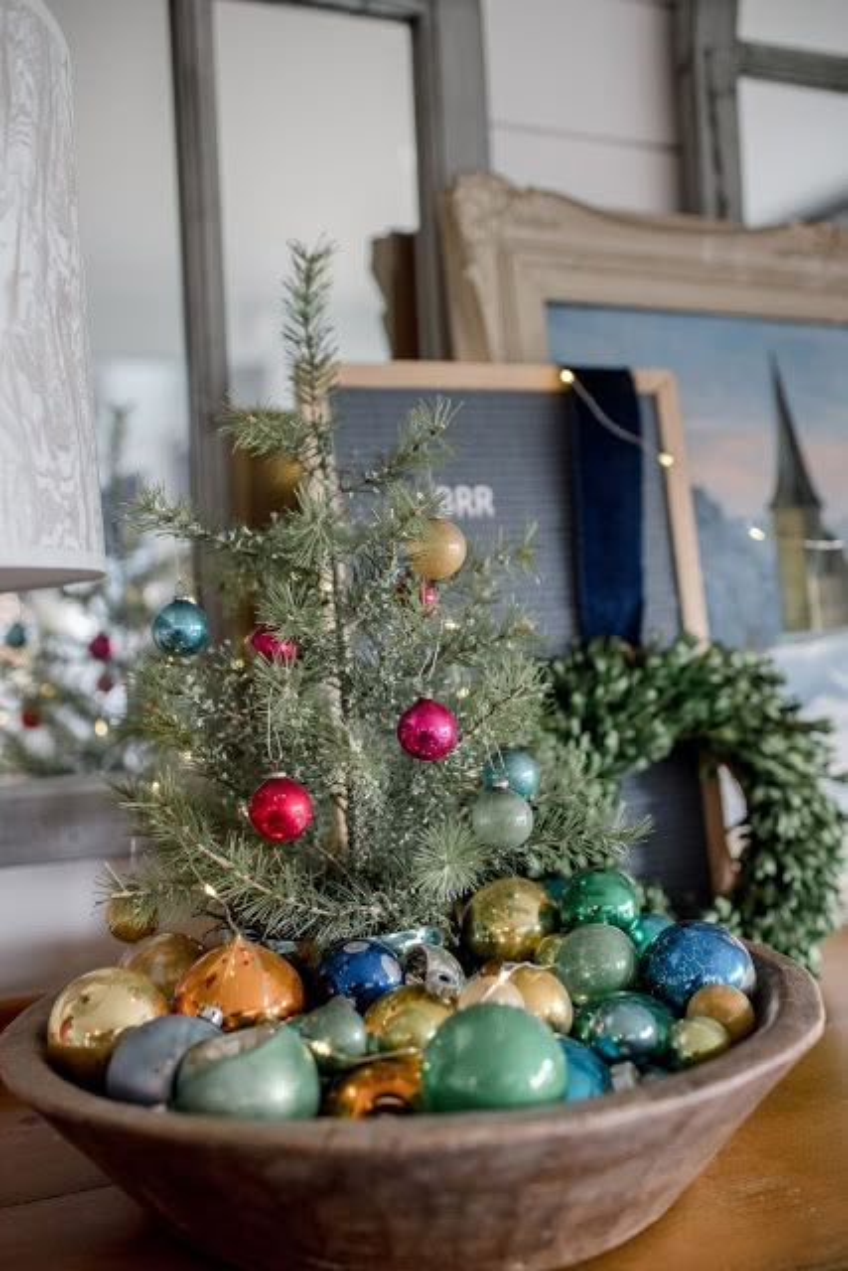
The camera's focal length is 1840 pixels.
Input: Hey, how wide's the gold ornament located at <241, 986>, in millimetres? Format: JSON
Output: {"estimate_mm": 63}
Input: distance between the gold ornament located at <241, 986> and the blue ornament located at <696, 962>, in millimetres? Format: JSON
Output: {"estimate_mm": 242}
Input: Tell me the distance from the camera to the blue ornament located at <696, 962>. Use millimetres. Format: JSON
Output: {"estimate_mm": 980}
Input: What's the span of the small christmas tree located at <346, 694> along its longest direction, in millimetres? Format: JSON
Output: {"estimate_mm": 397}
